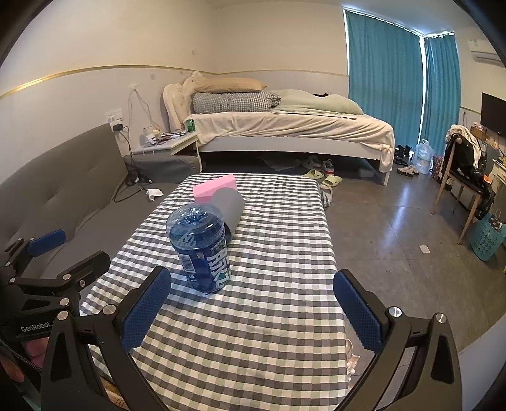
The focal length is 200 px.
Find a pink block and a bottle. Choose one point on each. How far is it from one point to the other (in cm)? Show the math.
Pink block: pixel (204, 190), depth ≈ 41.5 cm
Bottle: pixel (195, 227), depth ≈ 21.3 cm
Gap across the image ≈ 7.6 cm
Depth gap = 41.5 - 21.3 = 20.2 cm
Distance = √(gap across the image² + depth gap²) = √(7.6² + 20.2²) = 21.6 cm
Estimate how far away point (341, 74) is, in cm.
229.5
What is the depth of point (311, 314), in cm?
21.7
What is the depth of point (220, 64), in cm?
250.4
